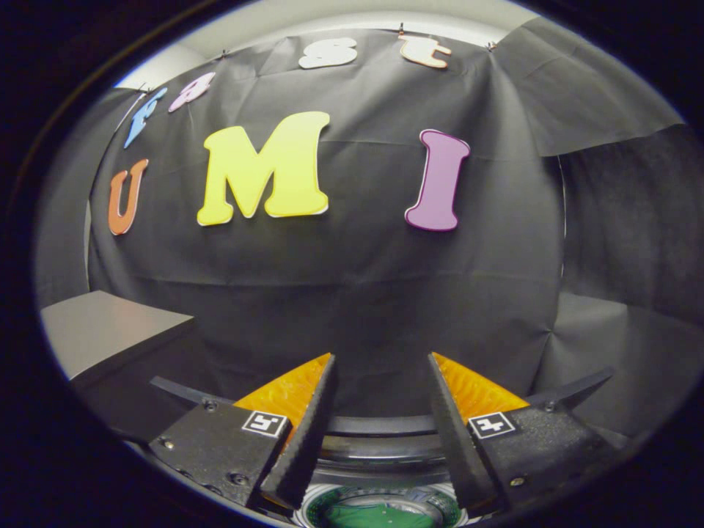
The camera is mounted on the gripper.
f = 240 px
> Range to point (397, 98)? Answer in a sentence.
Along the camera's viewing axis, point (397, 98) is 47.3 cm out.
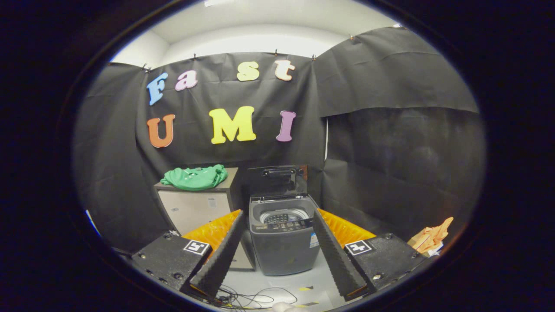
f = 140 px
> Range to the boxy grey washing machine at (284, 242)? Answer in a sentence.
Along the camera's viewing axis, the boxy grey washing machine at (284, 242) is 55.4 cm out.
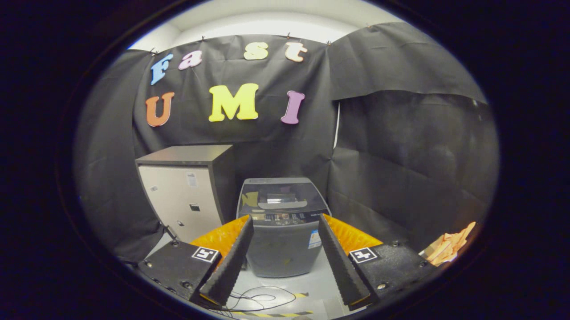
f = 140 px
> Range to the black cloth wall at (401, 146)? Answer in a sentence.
Along the camera's viewing axis, the black cloth wall at (401, 146) is 56.3 cm out.
